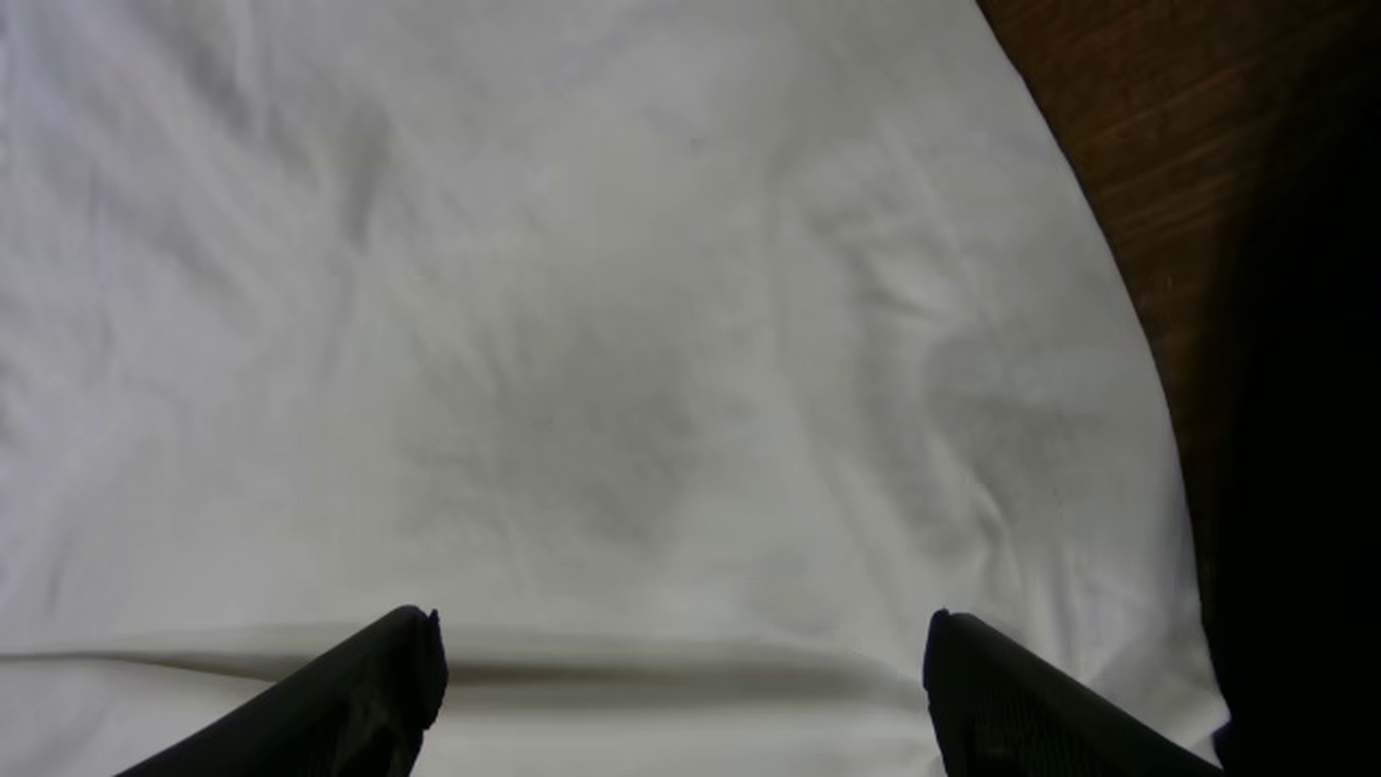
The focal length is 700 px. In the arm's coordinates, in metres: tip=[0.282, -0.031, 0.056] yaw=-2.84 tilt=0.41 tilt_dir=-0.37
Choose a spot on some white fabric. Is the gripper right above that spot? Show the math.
White fabric: at (568, 320)
Spot straight below the gripper: (781, 489)
Error right in the picture ≈ -0.054 m
Error up in the picture ≈ 0.037 m
Picture right, in the arm's axes = (cos(yaw), sin(yaw)) = (cos(-2.84), sin(-2.84)) = (-0.955, -0.297)
Picture up, in the arm's axes = (-sin(yaw), cos(yaw)) = (0.297, -0.955)
Move = error right * picture right + error up * picture up = -0.054 * (-0.955, -0.297) + 0.037 * (0.297, -0.955) = (0.063, -0.019) m
New position = tip + move = (0.282, -0.031) + (0.063, -0.019) = (0.345, -0.050) m
Distance to move = sqrt(0.063^2 + (-0.019)^2) = 0.066 m
Lined up (within 0.02 m)? 0.066 >= 0.02, so no
